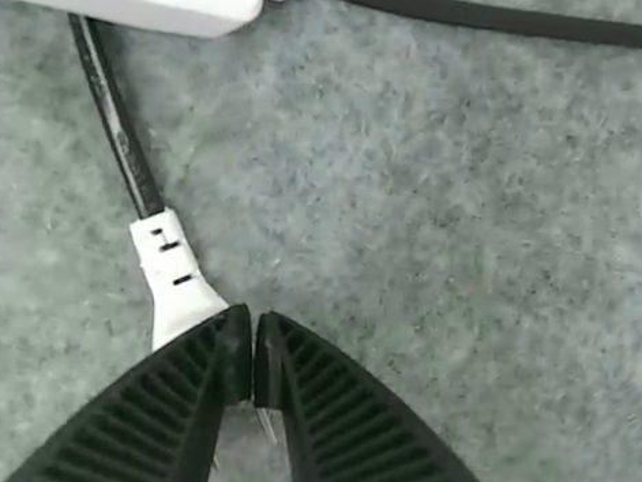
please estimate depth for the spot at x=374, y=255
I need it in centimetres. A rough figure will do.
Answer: Roughly 14 centimeters from the viewpoint.
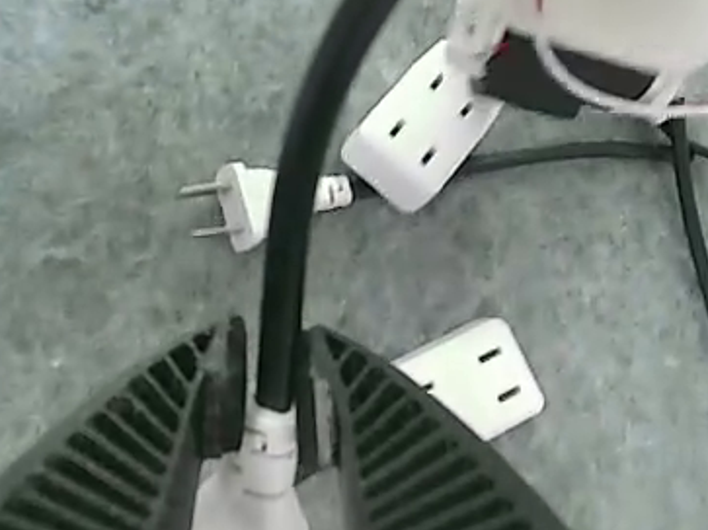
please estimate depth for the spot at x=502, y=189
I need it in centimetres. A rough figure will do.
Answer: Roughly 28 centimeters from the viewpoint.
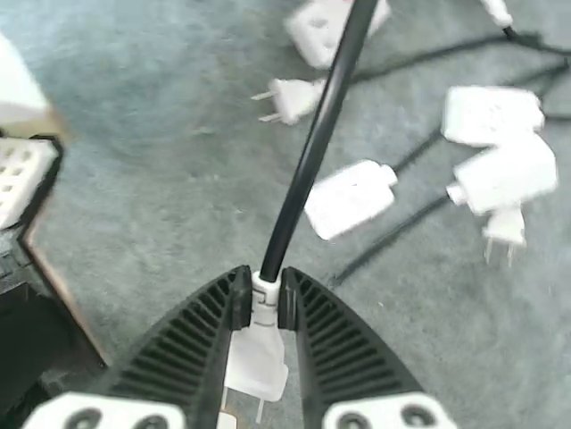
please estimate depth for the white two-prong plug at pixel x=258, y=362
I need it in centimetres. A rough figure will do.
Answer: Roughly 14 centimeters from the viewpoint.
